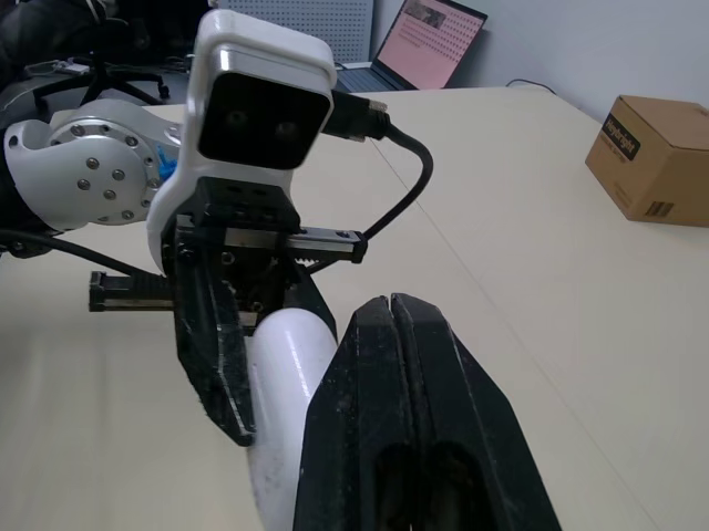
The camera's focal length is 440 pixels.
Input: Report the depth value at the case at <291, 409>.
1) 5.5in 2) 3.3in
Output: 2
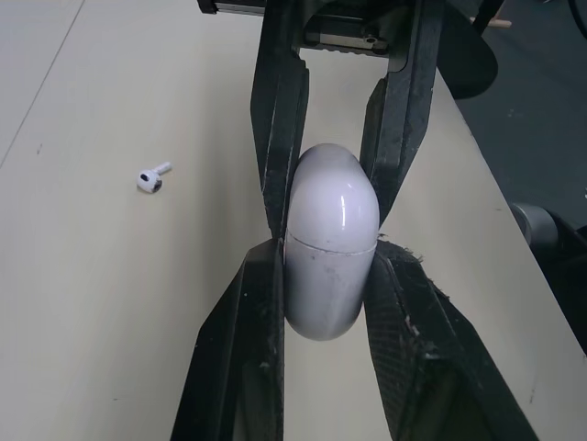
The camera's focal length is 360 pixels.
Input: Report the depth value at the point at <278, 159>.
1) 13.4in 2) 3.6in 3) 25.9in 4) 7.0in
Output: 2
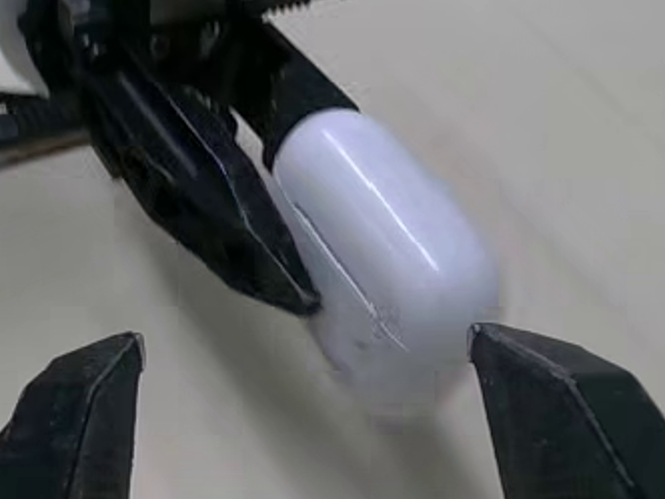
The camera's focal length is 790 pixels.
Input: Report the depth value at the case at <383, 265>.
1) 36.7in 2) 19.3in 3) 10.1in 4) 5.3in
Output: 4
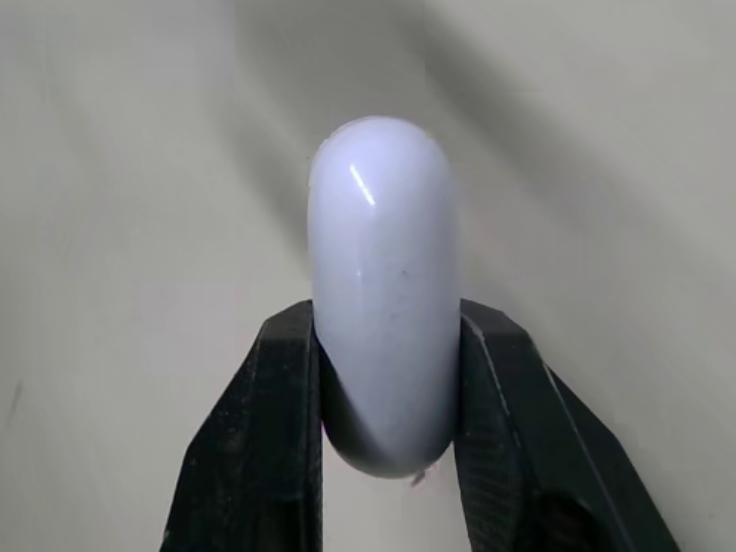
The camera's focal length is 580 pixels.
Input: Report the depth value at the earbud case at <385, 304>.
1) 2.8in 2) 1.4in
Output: 1
